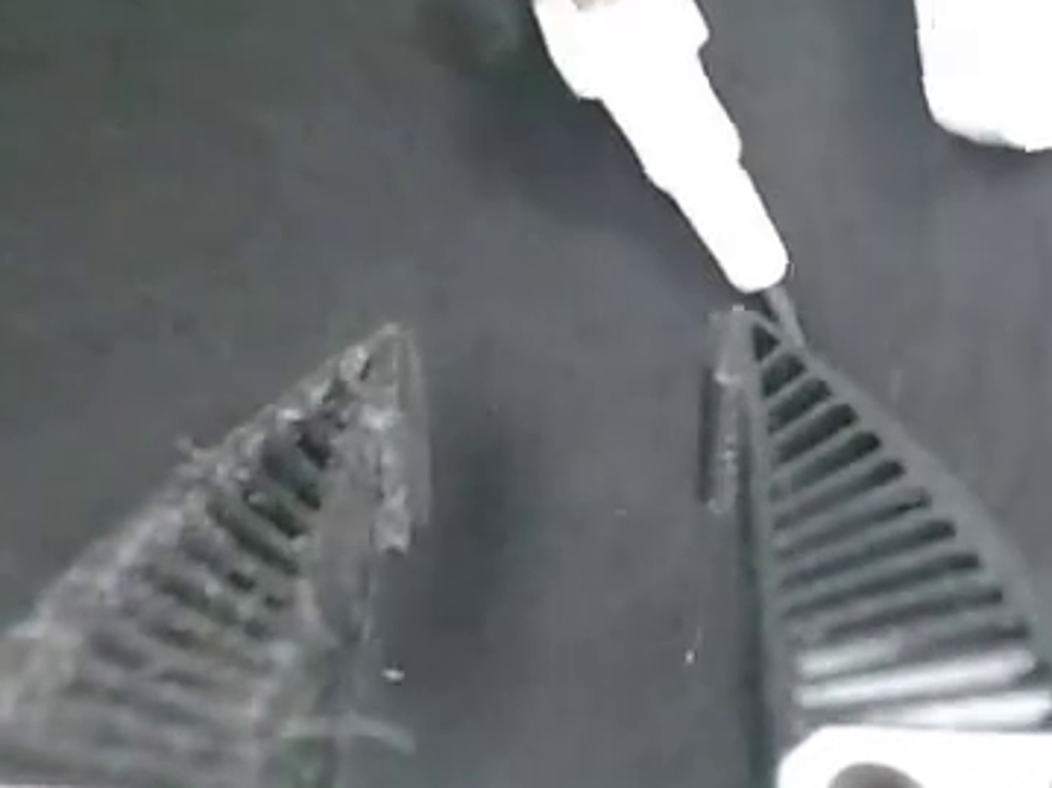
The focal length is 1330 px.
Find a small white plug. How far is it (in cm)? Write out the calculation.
Pixel: (646, 74)
Opposite edges: (591, 99), (706, 41)
Span in the image = sqrt((706 - 591)^2 + (99 - 41)^2) = 129 px
Physical span ≈ 1.5 cm
Depth = focal length * physical span / span in the image = 1330 * 1.5 / 129 = 15.5 cm
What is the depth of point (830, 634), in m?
0.093
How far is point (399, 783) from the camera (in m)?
0.160
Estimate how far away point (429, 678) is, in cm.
15.8
